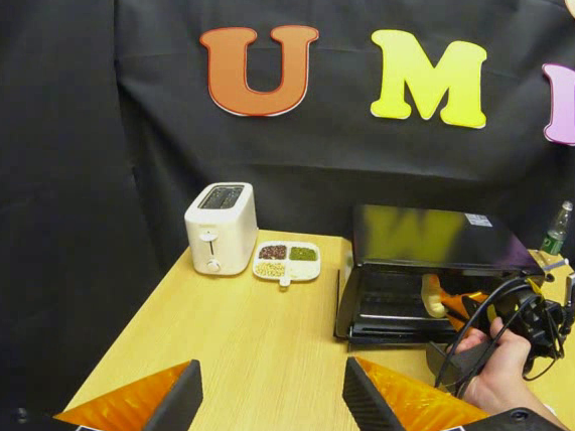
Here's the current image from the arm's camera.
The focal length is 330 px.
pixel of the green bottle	(556, 227)
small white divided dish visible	1
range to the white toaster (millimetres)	595
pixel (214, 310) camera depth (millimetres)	561
